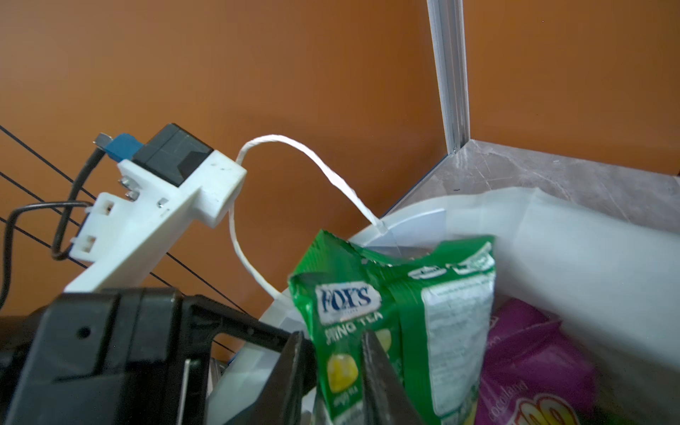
[request] alignment move for the magenta pouch located at (526, 361) in centimetres?
[reply] Jog 14.0 centimeters to the right and 8.2 centimeters down.
[request] After a 10 centimeters push forward along its pointing axis, is the end effector still shy of the magenta pouch located at (526, 361)? Reply YES or NO.
[reply] NO
